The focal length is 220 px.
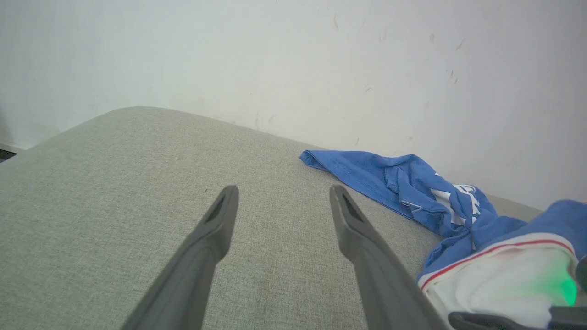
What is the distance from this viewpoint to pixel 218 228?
0.078 metres

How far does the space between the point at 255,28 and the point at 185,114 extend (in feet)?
0.768

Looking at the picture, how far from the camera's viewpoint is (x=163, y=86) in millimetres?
549

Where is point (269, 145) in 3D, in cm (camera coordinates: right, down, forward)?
(-4.1, -5.4, 40.0)

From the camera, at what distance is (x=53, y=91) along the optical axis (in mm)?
574

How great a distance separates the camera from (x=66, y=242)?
0.177 meters

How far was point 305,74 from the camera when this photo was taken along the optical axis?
1.679 ft

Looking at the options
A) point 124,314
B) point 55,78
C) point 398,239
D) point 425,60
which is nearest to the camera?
point 124,314

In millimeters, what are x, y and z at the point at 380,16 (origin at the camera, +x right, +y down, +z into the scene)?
(178, -323, 440)

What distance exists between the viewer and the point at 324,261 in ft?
0.720

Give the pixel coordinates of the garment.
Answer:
(412, 193)

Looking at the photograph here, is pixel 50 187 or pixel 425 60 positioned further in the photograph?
pixel 425 60

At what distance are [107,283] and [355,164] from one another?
0.313 m

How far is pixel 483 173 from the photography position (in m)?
0.609

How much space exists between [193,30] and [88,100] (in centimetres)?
36.7

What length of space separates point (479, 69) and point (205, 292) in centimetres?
65.8

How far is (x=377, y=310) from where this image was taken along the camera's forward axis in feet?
0.203

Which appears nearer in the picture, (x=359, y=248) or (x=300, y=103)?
(x=359, y=248)
